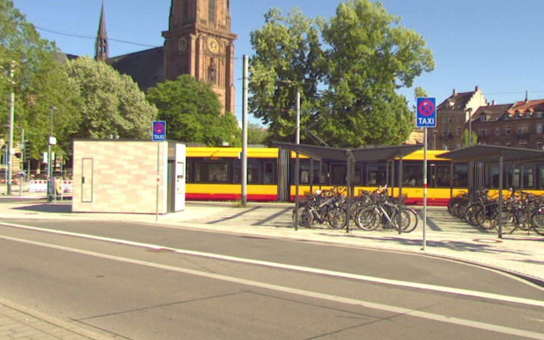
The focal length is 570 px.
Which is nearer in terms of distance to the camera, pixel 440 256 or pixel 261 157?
pixel 440 256

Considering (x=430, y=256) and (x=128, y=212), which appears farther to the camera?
(x=128, y=212)

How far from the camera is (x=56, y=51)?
67.7 metres

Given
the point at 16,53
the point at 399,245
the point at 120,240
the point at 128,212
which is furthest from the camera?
the point at 16,53

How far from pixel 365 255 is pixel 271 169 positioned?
2202cm

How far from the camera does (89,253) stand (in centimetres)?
1166

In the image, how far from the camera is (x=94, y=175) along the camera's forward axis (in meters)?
22.5

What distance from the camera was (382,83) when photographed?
203 ft

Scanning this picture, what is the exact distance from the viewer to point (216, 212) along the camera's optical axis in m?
25.0

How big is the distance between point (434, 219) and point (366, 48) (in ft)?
127

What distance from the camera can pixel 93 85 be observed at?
73285mm

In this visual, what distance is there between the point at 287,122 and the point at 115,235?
49.1m

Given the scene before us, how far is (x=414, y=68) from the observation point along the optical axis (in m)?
59.7

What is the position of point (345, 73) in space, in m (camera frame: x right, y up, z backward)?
(7.74, 9.72, -58.53)

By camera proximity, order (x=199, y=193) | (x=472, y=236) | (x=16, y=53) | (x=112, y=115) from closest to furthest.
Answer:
(x=472, y=236) < (x=199, y=193) < (x=16, y=53) < (x=112, y=115)

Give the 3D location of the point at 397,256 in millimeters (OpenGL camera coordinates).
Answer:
(2505, -1676, -11194)

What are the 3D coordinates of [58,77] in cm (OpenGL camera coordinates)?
(-2461, 1048, -6663)

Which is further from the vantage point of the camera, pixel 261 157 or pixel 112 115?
pixel 112 115

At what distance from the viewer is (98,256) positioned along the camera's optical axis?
11.1 metres

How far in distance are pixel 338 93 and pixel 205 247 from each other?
45.8m

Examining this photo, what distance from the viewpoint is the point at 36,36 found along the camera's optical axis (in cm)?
6589

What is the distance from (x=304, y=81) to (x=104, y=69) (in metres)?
30.4

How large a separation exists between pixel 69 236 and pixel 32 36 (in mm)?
57660
